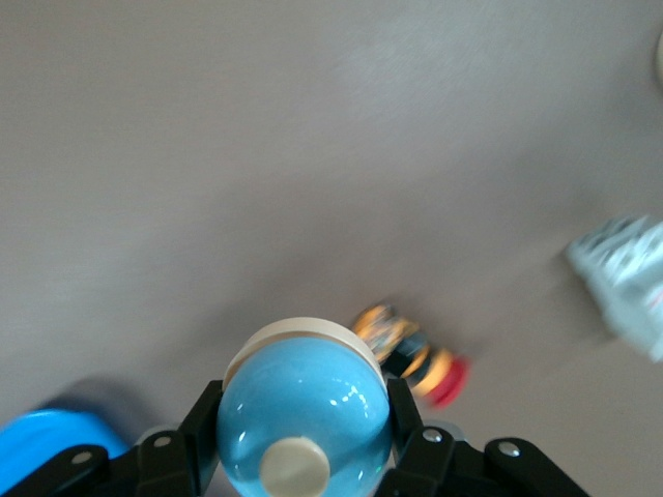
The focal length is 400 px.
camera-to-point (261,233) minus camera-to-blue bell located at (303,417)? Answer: 16.4 cm.
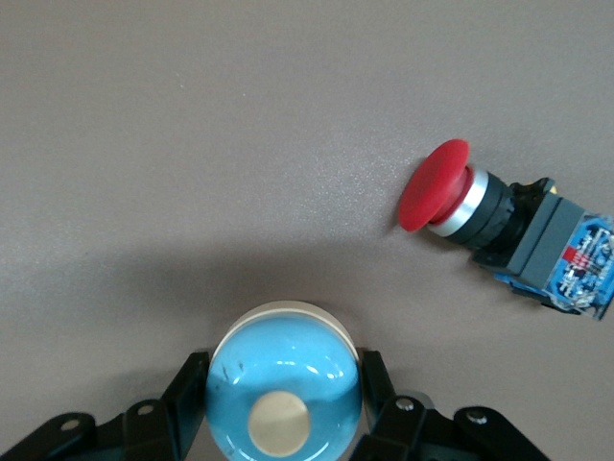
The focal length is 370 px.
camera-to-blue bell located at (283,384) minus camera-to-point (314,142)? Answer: -3.2 cm.
